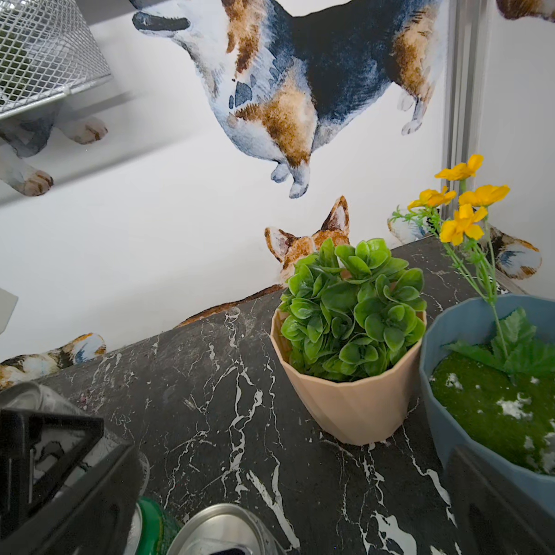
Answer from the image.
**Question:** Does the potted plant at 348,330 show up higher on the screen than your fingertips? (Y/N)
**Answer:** Y

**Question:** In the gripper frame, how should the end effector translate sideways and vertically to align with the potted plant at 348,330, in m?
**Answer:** 0.042 meters to the right, then 0.055 meters down

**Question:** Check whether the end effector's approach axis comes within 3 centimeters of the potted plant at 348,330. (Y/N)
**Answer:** N

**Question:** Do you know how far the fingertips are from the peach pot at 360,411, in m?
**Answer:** 0.172 meters

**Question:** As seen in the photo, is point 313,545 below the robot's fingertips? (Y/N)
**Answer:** Y

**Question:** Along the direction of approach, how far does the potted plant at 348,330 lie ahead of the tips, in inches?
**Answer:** 5.6 inches

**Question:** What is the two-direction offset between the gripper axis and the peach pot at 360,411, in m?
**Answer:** 0.053 meters to the right, then 0.112 meters down

